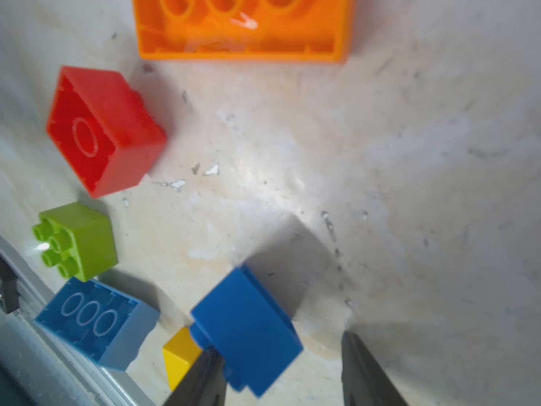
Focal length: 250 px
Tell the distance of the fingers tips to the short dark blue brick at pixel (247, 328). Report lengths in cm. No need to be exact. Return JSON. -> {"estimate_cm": 2}
